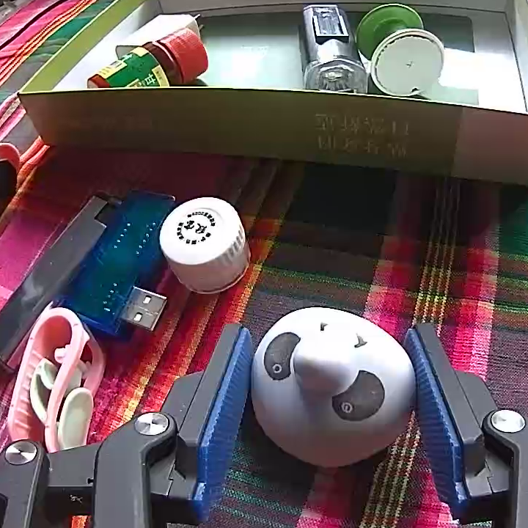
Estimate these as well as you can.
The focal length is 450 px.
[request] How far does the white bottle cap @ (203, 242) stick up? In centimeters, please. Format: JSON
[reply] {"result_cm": 1.9}
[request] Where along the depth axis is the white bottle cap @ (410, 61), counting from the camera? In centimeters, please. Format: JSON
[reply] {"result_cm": 18.4}
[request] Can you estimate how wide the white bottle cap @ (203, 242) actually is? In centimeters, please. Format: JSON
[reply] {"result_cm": 2.6}
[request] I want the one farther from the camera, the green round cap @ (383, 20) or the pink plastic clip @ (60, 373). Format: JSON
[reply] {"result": "green round cap"}
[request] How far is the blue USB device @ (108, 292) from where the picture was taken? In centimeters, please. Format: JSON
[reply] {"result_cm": 13.4}
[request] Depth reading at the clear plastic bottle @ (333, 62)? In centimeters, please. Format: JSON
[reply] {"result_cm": 18.5}
